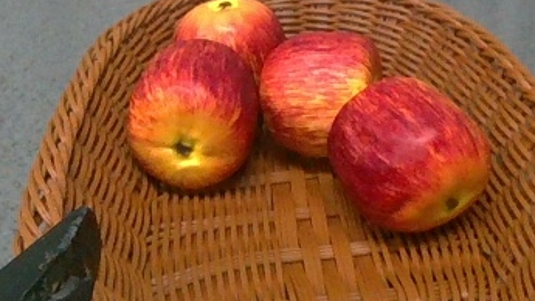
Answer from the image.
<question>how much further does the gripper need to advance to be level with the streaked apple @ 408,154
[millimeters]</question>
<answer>137 millimeters</answer>
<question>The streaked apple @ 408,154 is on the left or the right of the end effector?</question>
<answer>Right</answer>
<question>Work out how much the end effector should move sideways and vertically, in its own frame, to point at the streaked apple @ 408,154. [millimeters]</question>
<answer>Right by 41 millimeters, then down by 88 millimeters</answer>
